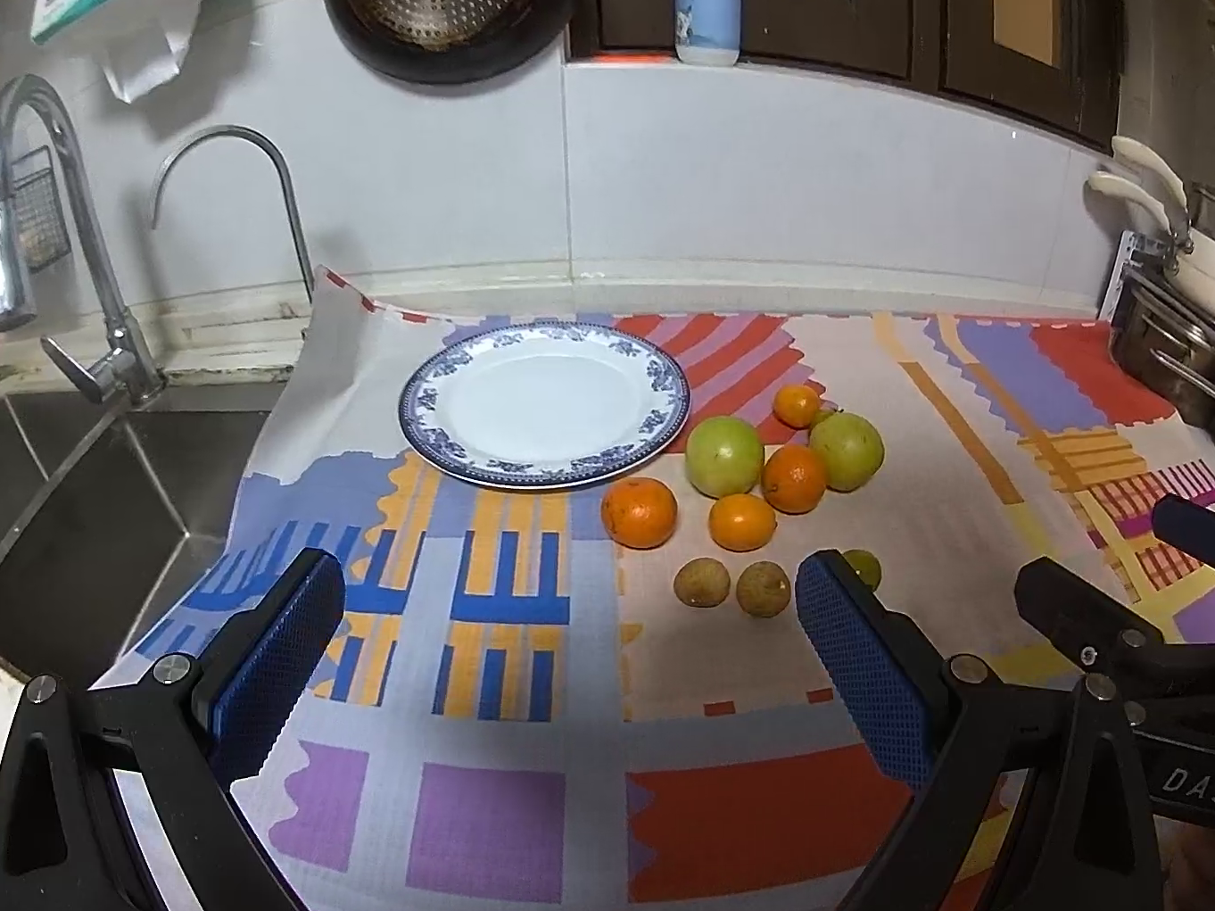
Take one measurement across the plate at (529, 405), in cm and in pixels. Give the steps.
Actual size ≈ 21.5 cm
Edge pixels: (400, 406), (689, 406)
Size in pixels = 689 - 400 = 289 px
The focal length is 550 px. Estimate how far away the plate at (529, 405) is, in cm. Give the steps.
Depth = focal length × actual size / size in pixels = 550 × 21.5 / 289 = 40.9 cm
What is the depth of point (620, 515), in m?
0.286
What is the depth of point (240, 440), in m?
0.434
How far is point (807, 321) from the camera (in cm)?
50.4
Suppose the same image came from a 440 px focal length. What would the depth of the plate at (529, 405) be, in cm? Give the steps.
Depth = focal length × actual size / size in pixels = 440 × 21.5 / 289 = 32.7 cm
